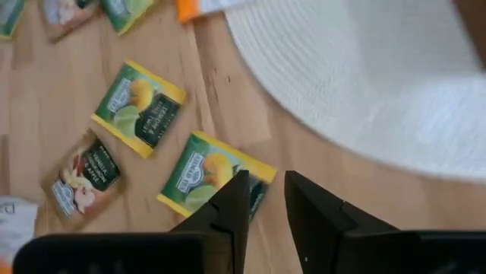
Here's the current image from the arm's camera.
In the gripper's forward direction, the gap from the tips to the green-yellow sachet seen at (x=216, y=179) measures 7.3 cm.
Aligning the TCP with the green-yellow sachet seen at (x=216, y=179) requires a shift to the left.
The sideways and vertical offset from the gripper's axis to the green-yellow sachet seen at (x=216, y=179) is 3.5 cm to the left and 4.1 cm down.
